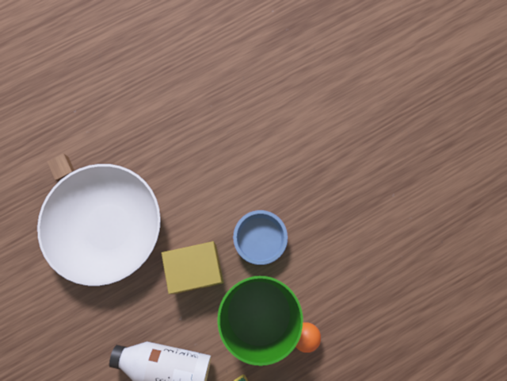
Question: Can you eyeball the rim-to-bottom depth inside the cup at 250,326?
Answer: 145 mm

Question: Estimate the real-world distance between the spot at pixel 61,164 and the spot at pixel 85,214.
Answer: 85 mm

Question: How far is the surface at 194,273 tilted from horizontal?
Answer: 0°

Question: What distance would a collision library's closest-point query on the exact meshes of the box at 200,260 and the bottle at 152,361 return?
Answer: 69 mm

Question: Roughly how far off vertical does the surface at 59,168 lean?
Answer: 90°

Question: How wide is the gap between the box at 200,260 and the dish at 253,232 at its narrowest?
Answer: 27 mm

